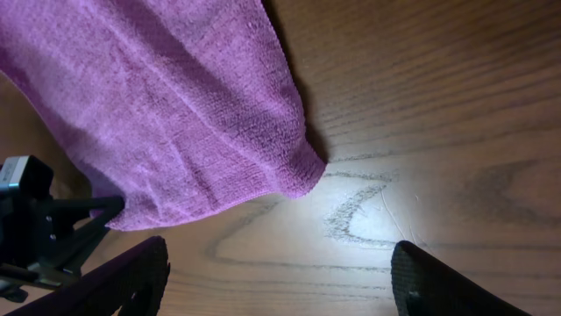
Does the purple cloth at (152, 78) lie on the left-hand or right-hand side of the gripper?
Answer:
Left
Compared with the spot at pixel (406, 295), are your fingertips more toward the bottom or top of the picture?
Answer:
Top
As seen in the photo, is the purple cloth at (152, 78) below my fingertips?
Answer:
No
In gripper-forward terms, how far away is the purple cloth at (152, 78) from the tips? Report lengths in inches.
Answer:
6.3 inches
